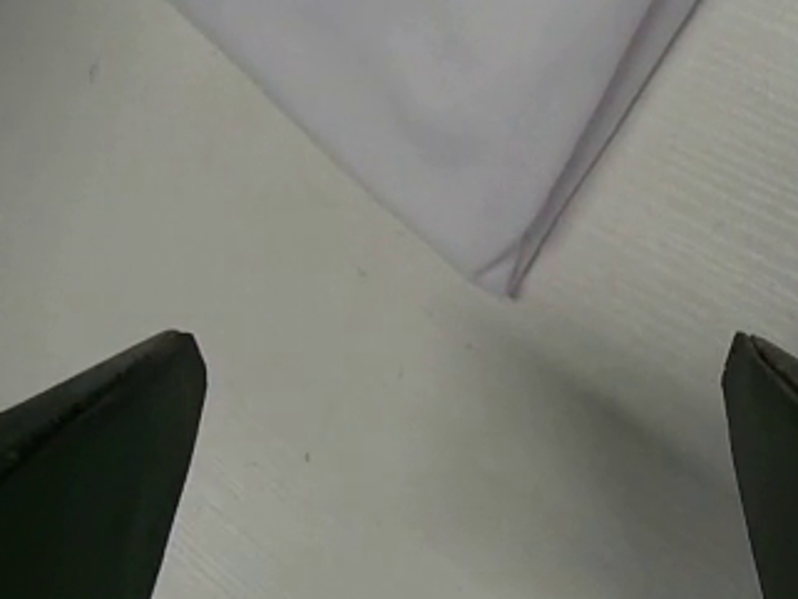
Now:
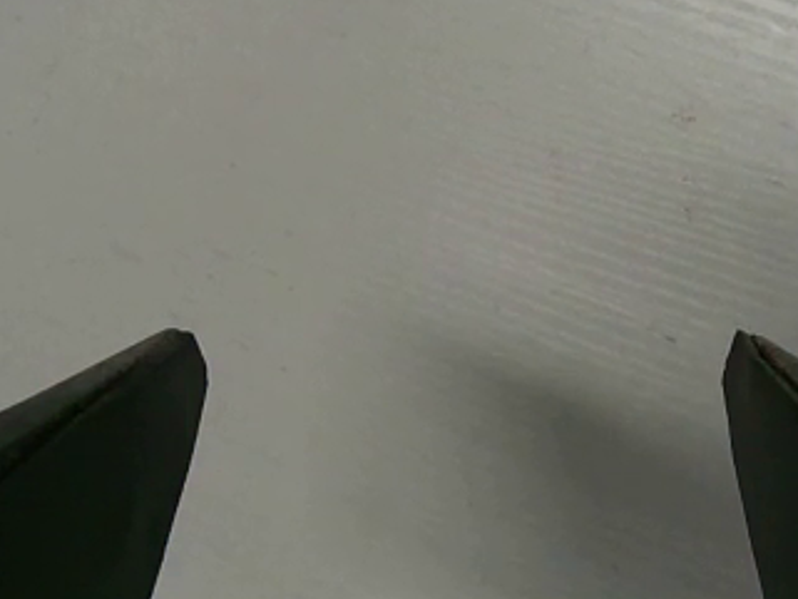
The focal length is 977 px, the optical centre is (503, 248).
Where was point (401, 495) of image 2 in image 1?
[577, 504]
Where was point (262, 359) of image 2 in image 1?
[445, 331]
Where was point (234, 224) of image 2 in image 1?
[434, 184]
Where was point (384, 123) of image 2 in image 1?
[615, 94]
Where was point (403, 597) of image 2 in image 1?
out of view
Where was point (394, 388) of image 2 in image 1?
[585, 389]
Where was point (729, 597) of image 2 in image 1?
out of view
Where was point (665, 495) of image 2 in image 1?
out of view
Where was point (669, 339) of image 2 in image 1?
out of view
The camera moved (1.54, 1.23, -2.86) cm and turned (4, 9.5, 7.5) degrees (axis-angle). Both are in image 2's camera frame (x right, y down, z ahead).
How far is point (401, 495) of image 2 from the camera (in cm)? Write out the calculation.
In image 1: (577, 504)
Lens distortion: small
Without the rotation = (577, 504) rotated by (-4, -9.5, -7.5) degrees = (453, 576)
Disparity in y = 576 - 495 = 81 px
Pixels from centre = 576 - 248 = 328 px
Depth = (focal length × move down - pixels from centre × move ahead) / disparity = (977 × 1.23 - 328 × (-2.86)) / 81 = (1201.71 - (-938.08)) / 81 = 2139.79 / 81 = 26.4 cm
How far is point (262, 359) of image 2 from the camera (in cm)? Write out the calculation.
In image 1: (445, 331)
Lens distortion: small
Without the rotation = (445, 331) rotated by (-4, -9.5, -7.5) degrees = (295, 421)
Disparity in y = 421 - 359 = 62 px
Pixels from centre = 421 - 248 = 173 px
Depth = (focal length × move down - pixels from centre × move ahead) / disparity = (977 × 1.23 - 173 × (-2.86)) / 62 = (1201.71 - (-494.78)) / 62 = 1696.49 / 62 = 27.4 cm
